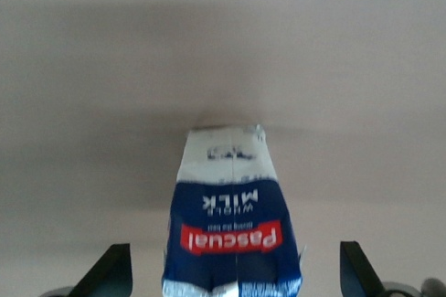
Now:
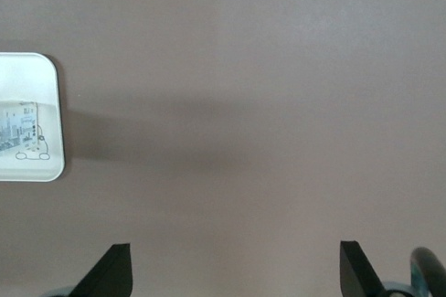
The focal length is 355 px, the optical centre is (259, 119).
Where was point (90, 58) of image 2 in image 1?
out of view
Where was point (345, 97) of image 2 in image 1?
[307, 79]
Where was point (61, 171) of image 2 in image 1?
out of view
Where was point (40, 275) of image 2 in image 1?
out of view
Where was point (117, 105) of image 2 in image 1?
out of view
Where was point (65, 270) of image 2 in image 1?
out of view
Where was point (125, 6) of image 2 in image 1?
out of view
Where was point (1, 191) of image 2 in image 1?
out of view
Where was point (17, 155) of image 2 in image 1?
out of view
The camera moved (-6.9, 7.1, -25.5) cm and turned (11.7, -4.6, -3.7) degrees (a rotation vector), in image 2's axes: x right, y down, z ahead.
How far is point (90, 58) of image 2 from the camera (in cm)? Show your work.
Same point in image 1: out of view, so can't triangulate
Depth by eye ≈ 57.9 cm
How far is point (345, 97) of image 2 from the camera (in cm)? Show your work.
Same point in image 1: (307, 79)
Lens distortion: small
Without the rotation = (307, 79) rotated by (-11.7, 4.6, 3.7) degrees = (337, 156)
Shift in y = 156 − 97 = 59 px
Pixels from centre = 156 − 119 = 37 px
Depth = (focal length × move down − pixels from centre × move ahead) ÷ shift = (355 × 7.1 − 37 × (-25.5)) ÷ 59 = (2520.5 − (-943.5)) ÷ 59 = 3464 ÷ 59 = 58.7 cm
